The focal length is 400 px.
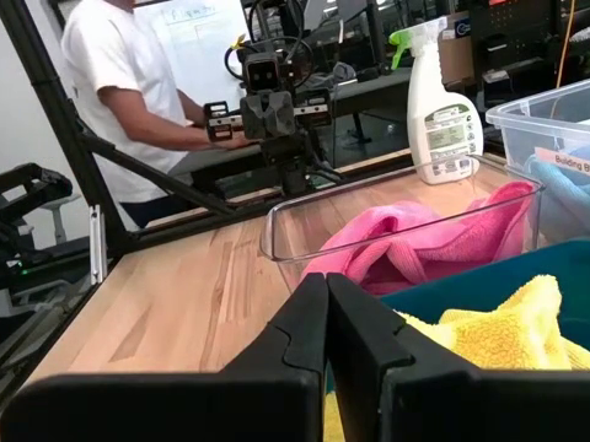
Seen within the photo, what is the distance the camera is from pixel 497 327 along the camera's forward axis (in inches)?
7.94

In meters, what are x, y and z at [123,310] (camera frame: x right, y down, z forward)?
(-0.237, 0.123, 0.548)

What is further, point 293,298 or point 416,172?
point 416,172

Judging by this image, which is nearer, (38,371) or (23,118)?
(38,371)

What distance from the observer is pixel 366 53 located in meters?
1.523

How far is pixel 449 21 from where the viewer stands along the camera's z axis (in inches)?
88.53

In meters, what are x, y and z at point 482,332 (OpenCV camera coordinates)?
(0.096, 0.057, 0.206)

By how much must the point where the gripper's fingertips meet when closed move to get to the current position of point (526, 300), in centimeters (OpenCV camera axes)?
(11.3, 2.3, 10.3)

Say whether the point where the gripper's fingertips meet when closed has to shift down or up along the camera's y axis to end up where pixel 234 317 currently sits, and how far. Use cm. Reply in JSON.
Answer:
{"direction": "down", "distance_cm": 9.1}

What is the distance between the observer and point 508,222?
1.090 ft

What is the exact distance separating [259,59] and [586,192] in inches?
16.82

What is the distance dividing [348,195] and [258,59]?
0.954ft

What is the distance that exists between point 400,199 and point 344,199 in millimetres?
108

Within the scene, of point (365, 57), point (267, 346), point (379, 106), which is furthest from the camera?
point (365, 57)

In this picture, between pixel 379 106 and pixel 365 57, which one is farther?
pixel 365 57

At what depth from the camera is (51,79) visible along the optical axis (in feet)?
2.124

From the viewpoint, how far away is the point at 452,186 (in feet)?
2.127

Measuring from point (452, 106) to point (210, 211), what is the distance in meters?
0.479

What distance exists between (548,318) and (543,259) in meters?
0.112

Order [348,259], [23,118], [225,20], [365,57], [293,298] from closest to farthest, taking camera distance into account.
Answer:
[293,298] < [348,259] < [365,57] < [23,118] < [225,20]

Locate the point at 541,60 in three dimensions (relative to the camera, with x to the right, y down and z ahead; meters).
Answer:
(1.333, -0.868, 2.176)

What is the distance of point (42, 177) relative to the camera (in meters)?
0.920

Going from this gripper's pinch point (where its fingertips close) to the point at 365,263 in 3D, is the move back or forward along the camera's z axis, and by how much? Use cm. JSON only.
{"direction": "forward", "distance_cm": 22.7}

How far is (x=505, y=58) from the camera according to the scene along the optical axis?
2.196m

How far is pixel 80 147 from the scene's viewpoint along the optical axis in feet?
2.244

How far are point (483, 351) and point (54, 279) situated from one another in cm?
85.0

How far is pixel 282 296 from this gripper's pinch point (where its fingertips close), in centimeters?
37.1
